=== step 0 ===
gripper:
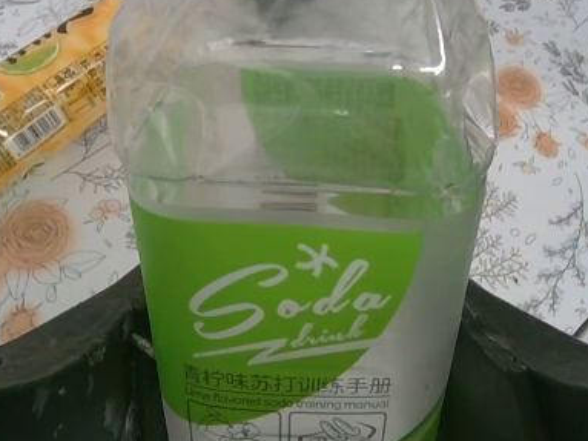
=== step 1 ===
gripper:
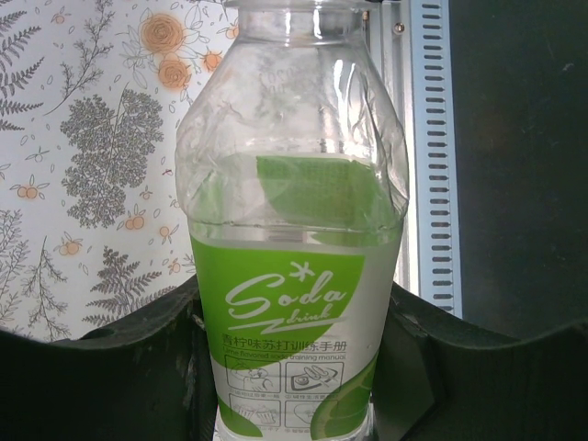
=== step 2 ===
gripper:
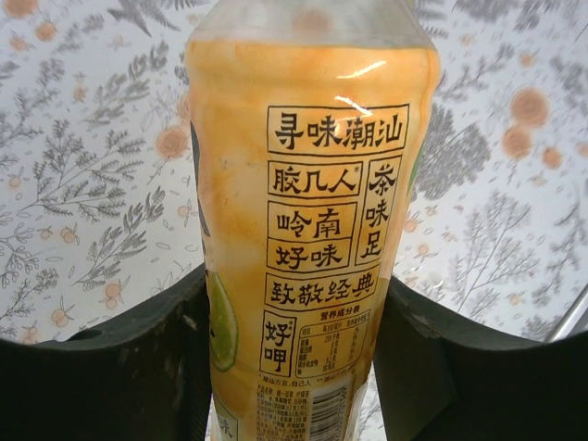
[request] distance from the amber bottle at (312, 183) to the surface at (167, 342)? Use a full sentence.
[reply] A straight line from the amber bottle at (312, 183) to the surface at (167, 342) would be 4.7 cm long.
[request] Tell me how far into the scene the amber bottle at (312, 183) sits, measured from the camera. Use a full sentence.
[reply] Along the camera's viewing axis, the amber bottle at (312, 183) is 7.2 cm out.
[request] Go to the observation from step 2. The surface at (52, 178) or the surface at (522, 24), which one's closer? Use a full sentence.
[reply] Of the surface at (522, 24) and the surface at (52, 178), the shallower in depth is the surface at (52, 178).
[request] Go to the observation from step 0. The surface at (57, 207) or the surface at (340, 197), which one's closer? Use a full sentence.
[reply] In the comparison between the surface at (340, 197) and the surface at (57, 207), the closer to the camera is the surface at (340, 197).
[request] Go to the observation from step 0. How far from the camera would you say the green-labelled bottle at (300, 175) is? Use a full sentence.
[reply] From the look of it, the green-labelled bottle at (300, 175) is 7.9 cm from the camera.
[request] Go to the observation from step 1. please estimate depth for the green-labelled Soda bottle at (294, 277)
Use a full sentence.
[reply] From where the picture was taken, the green-labelled Soda bottle at (294, 277) is about 8.0 cm away.
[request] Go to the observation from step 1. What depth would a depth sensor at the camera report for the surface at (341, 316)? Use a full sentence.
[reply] The surface at (341, 316) is at a depth of 8.5 cm.
